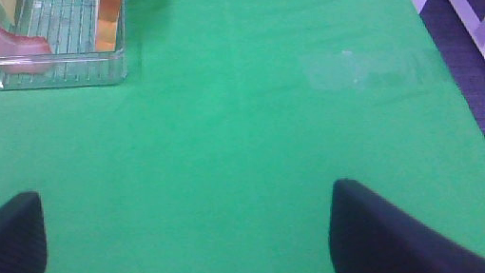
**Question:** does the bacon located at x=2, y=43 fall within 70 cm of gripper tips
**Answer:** Yes

